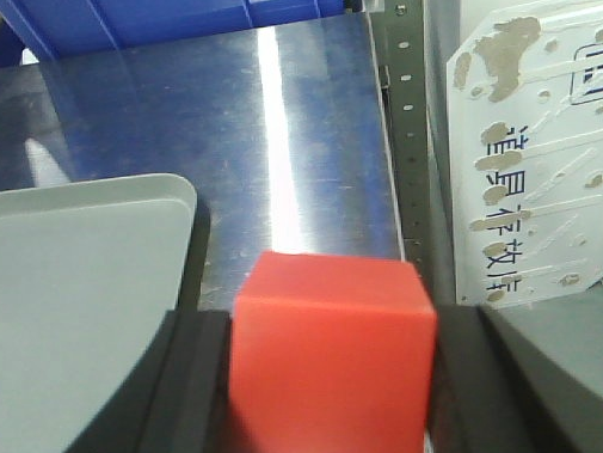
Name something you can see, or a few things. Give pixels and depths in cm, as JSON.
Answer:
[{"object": "red block", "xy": [333, 380], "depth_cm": 9.9}]

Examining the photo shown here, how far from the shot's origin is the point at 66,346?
351mm

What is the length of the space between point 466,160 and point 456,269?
259 millimetres

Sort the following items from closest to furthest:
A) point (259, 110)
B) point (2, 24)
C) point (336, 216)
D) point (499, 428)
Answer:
point (499, 428), point (336, 216), point (259, 110), point (2, 24)

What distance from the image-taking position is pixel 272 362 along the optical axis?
0.324ft

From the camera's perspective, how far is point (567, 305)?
1154 mm

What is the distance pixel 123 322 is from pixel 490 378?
0.295 metres

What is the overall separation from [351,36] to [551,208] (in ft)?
2.038

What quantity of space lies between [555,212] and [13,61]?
32.80 inches

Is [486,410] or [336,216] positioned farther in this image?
[336,216]

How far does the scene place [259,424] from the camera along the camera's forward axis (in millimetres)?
101

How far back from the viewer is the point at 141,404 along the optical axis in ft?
0.285

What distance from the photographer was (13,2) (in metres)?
0.529

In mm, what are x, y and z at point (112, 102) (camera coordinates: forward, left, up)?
(508, 160, 106)

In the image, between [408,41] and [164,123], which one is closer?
[164,123]

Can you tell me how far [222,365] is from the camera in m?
0.099

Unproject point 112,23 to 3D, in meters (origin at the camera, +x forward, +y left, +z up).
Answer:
(0.551, 0.175, 0.189)

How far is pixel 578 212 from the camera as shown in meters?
0.994
